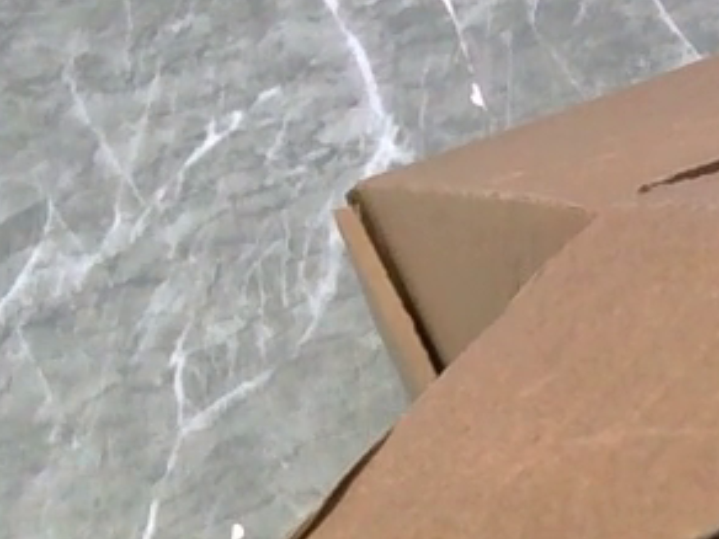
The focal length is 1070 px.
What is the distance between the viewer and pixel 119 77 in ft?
1.28

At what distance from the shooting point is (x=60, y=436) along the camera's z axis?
1.053ft

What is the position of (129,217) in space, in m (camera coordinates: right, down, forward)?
(-0.068, -0.015, 0.359)

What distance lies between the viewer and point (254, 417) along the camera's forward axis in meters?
0.32

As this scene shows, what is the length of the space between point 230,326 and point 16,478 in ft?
0.23

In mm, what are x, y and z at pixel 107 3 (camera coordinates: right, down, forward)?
(-82, -90, 410)

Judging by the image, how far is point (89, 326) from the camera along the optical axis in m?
0.34

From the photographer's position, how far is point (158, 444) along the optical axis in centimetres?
31.6

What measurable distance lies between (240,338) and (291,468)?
46 mm

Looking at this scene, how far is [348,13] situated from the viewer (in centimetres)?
39.7

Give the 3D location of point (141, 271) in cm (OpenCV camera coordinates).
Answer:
(-6.3, 0.2, 34.8)

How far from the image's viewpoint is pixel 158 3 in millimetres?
408

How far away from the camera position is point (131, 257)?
13.83 inches

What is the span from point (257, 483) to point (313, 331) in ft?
0.16

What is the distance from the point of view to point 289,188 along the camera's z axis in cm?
35.9
